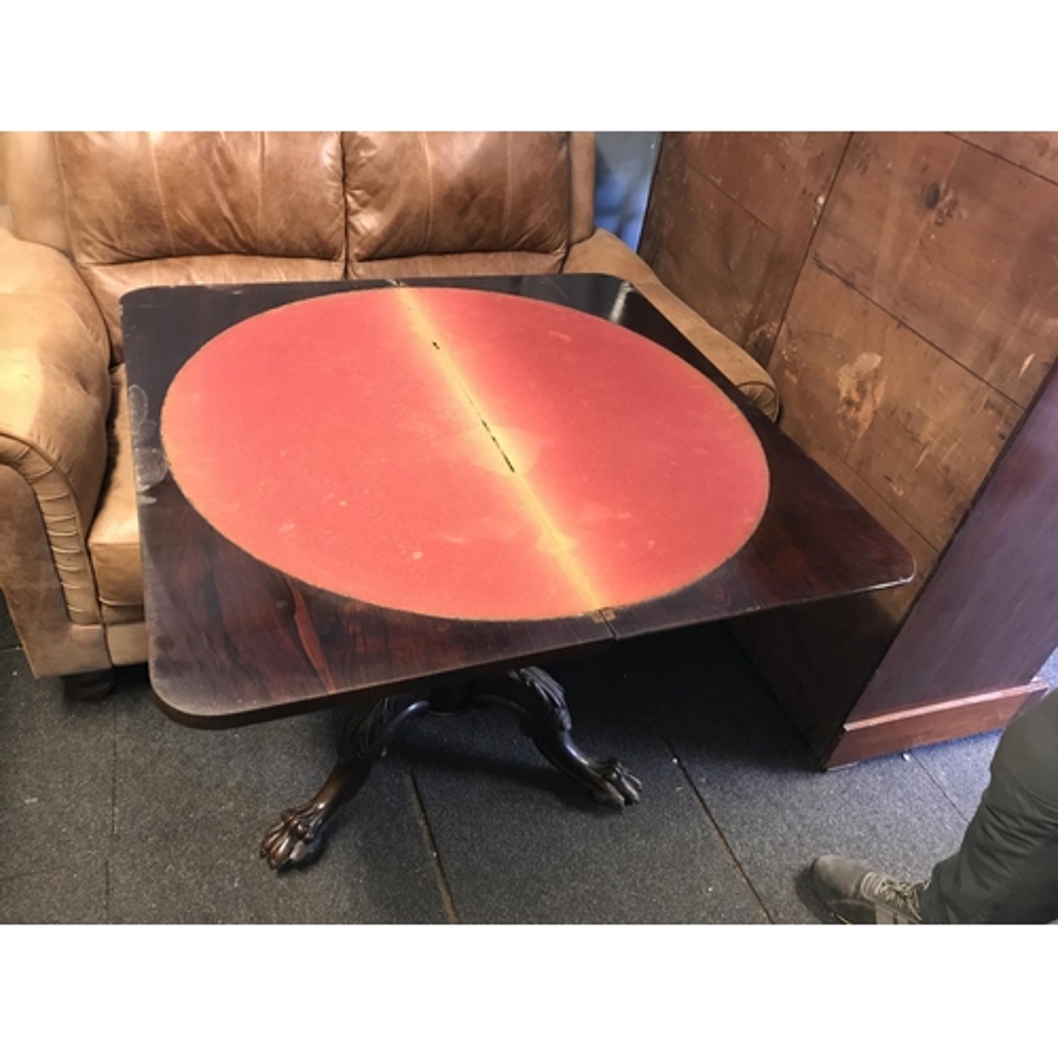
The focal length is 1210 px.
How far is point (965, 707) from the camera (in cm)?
225.3
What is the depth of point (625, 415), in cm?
181.5
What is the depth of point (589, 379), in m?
1.890
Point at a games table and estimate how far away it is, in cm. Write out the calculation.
Position in the image: (447, 504)
Endpoints: (142, 504), (853, 504)
Size in the image = 853 − 142 = 711 px
Physical size ≈ 95.9 cm
Depth = focal length × physical size / size in the image = 1210 × 95.9 / 711 = 163.2 cm
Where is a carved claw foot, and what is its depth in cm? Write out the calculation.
Position in the image: (339, 781)
Endpoints: (274, 868), (405, 695)
Size in the image = √((405 − 274)² + (868 − 695)²) = 217 px
Physical size ≈ 34.4 cm
Depth = focal length × physical size / size in the image = 1210 × 34.4 / 217 = 191.8 cm
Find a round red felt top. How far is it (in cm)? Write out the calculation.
Position in the image: (462, 453)
Endpoints: (161, 415), (767, 491)
Size in the image = √((767 − 161)² + (491 − 415)²) = 611 px
Physical size ≈ 84.5 cm
Depth = focal length × physical size / size in the image = 1210 × 84.5 / 611 = 167.3 cm
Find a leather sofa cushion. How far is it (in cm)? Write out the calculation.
Position in the image: (202, 195)
Endpoints: (66, 193), (341, 195)
Size in the image = √((341 − 66)² + (195 − 193)²) = 275 px
Physical size ≈ 50.9 cm
Depth = focal length × physical size / size in the image = 1210 × 50.9 / 275 = 224.0 cm
